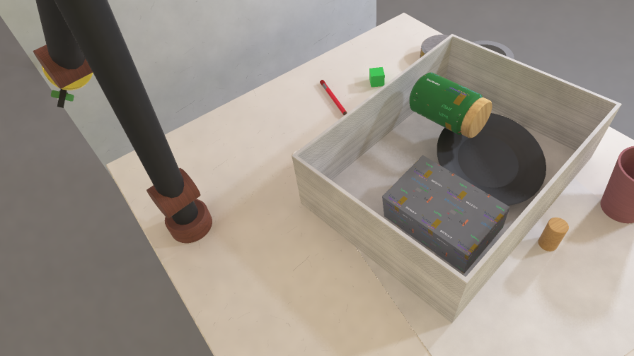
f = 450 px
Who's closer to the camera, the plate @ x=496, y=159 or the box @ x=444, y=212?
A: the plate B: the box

B

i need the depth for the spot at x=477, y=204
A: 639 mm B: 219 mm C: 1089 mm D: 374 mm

A

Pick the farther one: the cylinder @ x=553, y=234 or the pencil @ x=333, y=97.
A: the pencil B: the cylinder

A

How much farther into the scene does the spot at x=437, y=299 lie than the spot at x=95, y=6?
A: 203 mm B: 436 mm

A

